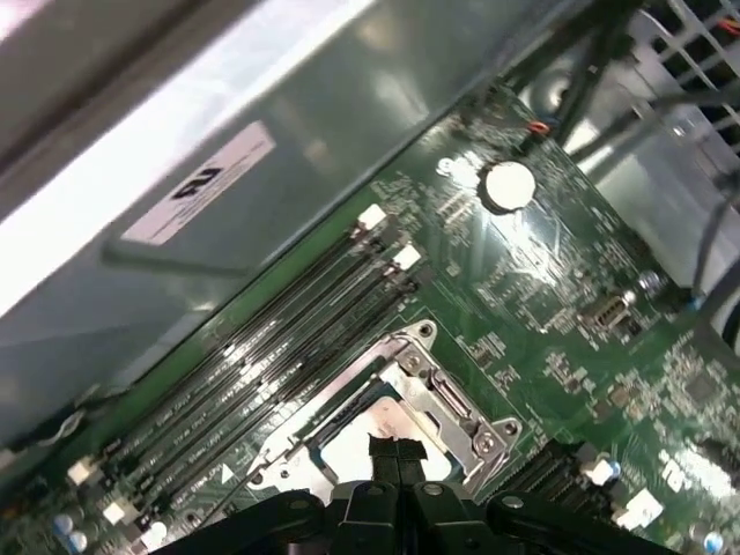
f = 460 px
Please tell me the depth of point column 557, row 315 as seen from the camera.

8 inches

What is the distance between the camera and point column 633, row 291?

8 inches

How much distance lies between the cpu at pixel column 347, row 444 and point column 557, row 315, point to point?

4 inches

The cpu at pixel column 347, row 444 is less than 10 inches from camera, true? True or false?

true

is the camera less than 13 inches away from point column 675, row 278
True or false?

true

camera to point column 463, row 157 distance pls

8 inches

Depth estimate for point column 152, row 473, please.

7 inches

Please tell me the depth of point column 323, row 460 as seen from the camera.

7 inches

